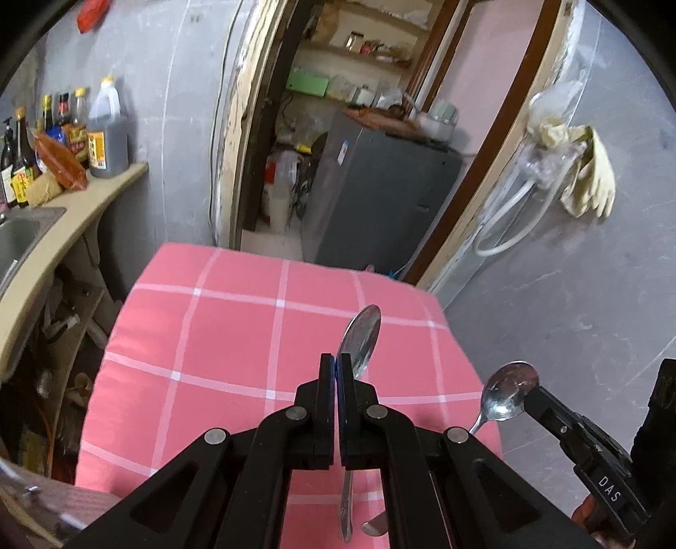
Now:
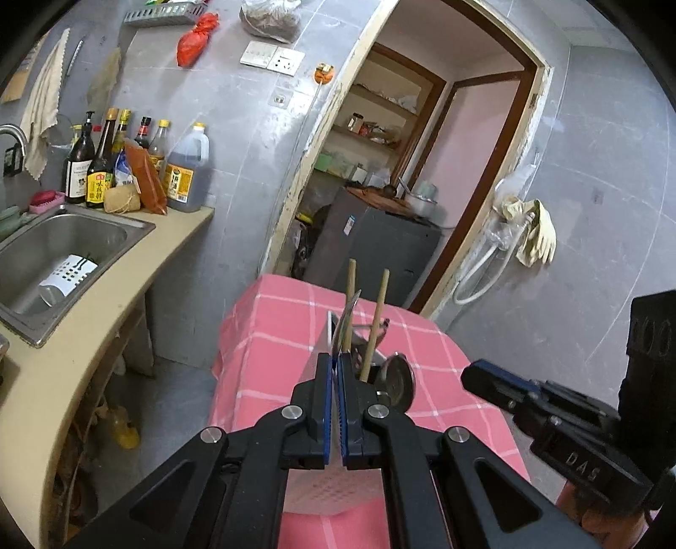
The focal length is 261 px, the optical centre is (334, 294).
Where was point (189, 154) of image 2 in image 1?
[98, 116]
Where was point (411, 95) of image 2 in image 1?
[420, 10]
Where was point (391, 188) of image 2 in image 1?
[399, 108]
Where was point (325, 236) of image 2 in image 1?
[326, 166]
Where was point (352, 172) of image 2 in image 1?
[356, 94]
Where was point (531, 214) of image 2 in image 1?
[582, 144]
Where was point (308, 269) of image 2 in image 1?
[309, 205]
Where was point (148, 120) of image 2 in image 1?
[66, 96]
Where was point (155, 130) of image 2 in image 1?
[76, 101]
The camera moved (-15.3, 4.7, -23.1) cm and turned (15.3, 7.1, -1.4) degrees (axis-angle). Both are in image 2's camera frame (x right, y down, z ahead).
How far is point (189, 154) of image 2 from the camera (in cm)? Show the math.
In image 1: (98, 116)
Lens distortion: too large to triangulate
Estimated depth ≈ 53.7 cm
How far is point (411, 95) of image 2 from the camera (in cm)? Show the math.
In image 1: (420, 10)
Lens distortion: too large to triangulate
Estimated depth ≈ 158.4 cm
